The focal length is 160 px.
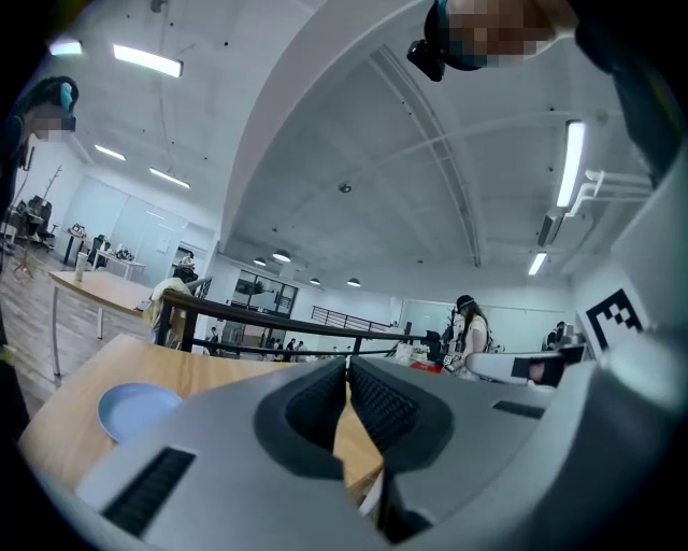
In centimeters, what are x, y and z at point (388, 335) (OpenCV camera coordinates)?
(54.0, 71.4, 186.1)

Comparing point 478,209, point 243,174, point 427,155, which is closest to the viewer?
point 243,174

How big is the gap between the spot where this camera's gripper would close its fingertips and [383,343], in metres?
4.921

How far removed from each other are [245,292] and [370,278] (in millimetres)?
4971

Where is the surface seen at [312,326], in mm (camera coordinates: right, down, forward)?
(-237, 373, 1160)

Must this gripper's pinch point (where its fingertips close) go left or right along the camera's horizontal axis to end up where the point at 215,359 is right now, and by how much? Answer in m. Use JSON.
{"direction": "left", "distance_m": 0.640}

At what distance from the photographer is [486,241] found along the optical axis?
313.3 centimetres

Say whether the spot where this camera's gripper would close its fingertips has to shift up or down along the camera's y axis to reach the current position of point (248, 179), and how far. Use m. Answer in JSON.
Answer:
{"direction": "up", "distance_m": 1.043}

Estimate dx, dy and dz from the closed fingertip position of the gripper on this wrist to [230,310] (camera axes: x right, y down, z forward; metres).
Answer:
(-0.648, 0.138, 0.682)

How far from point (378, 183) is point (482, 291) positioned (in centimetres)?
417.8

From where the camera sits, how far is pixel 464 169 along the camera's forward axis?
170.5 centimetres

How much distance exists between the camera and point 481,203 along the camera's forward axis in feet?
7.139

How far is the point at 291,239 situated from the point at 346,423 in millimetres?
5571

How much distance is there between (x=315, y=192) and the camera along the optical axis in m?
3.226

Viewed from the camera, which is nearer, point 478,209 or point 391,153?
point 391,153

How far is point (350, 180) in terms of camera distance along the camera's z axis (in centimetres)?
274.0

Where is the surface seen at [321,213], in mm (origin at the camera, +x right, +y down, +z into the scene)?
(-565, -1605, 3930)

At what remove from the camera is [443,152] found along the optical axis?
5.213 ft

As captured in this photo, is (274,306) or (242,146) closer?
(242,146)

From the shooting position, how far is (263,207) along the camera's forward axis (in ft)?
12.964

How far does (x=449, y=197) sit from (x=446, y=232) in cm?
121.5

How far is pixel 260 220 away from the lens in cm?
459.3

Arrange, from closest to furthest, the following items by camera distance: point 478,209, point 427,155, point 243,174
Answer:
point 243,174, point 427,155, point 478,209

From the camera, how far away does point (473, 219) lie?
8.451ft

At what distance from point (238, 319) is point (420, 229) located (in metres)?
4.038

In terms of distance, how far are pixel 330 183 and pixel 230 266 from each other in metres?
5.294

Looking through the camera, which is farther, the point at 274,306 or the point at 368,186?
the point at 274,306
